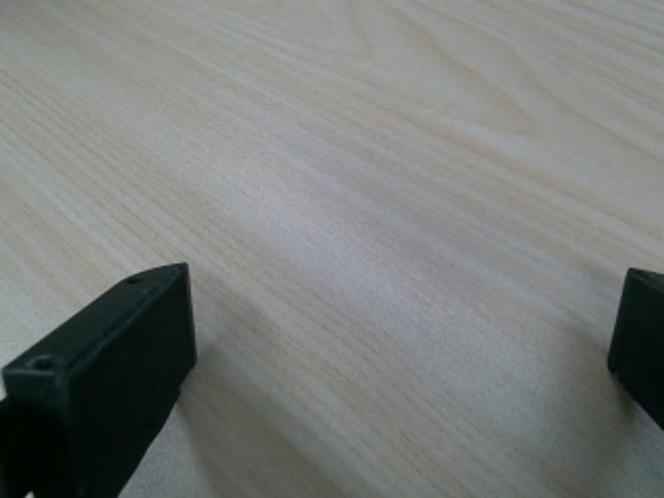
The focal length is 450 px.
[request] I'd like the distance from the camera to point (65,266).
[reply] approximately 11.5 cm
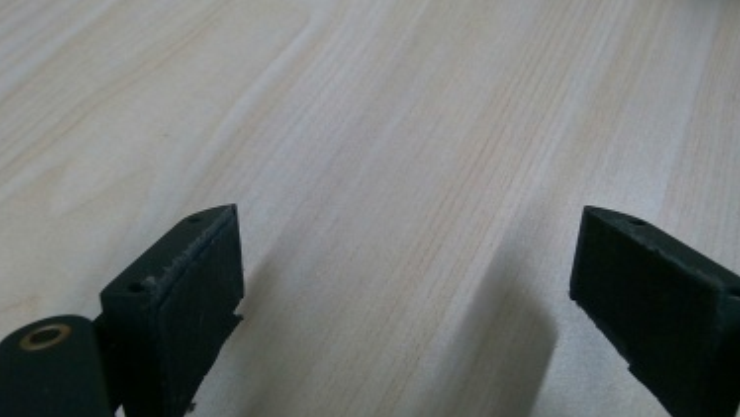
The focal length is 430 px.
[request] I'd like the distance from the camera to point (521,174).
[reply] approximately 12.7 cm
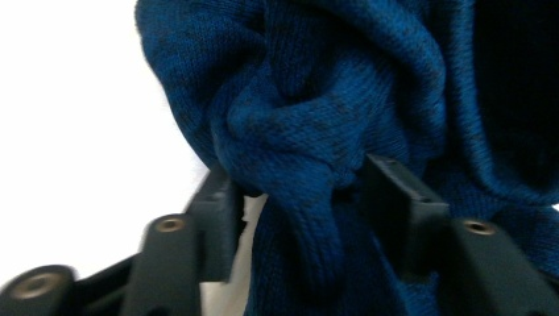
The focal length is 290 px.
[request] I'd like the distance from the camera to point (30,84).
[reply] approximately 13.5 cm
